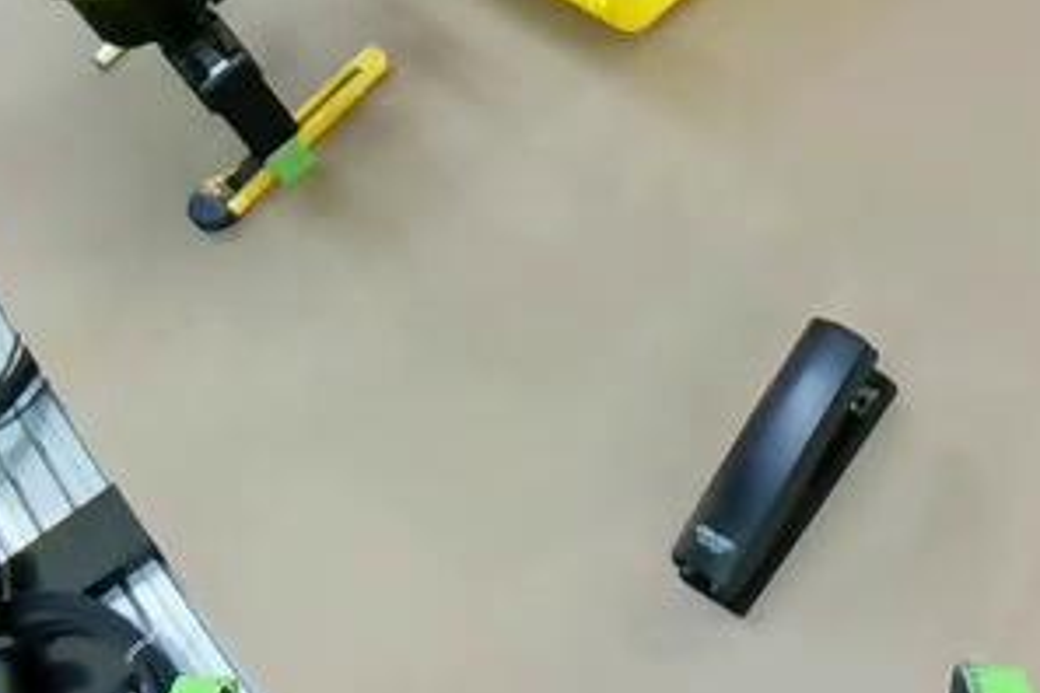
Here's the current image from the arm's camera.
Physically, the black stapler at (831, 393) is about 0.117 m in length.
